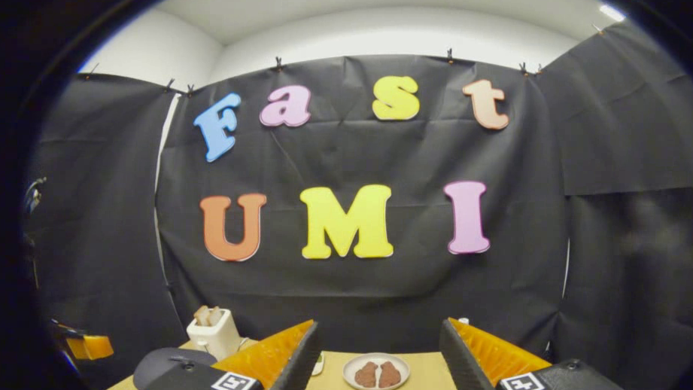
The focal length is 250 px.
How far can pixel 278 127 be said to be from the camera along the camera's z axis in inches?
38.47

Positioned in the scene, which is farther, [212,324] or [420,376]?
[212,324]

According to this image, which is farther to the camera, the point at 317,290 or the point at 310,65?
the point at 310,65

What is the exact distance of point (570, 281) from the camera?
22.63 inches

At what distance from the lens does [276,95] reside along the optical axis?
3.263 ft

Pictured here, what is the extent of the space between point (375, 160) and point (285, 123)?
1.408 ft

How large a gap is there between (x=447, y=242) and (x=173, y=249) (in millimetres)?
1164

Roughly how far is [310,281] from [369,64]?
1.110m

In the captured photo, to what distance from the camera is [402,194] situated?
87.0 centimetres

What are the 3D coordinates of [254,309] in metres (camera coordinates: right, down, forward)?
(-0.401, 0.511, 0.844)

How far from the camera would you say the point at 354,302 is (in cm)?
81.3

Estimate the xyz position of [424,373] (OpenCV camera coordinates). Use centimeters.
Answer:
(20.9, 58.0, 48.8)

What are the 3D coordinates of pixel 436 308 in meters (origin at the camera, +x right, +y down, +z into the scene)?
(0.327, 0.472, 0.754)

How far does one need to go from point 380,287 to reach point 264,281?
460 mm

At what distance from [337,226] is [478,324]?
2.326ft

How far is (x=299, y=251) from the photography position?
87.5 cm

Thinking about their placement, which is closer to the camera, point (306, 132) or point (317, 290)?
point (317, 290)

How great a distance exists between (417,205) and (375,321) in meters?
0.523

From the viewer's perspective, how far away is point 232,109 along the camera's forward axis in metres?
0.986

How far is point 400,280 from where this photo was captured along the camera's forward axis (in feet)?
2.626

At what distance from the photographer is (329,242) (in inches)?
34.56

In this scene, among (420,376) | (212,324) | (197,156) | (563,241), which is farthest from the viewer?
(197,156)

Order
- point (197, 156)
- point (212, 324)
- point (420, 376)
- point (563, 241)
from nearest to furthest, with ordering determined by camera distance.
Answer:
point (420, 376), point (212, 324), point (563, 241), point (197, 156)
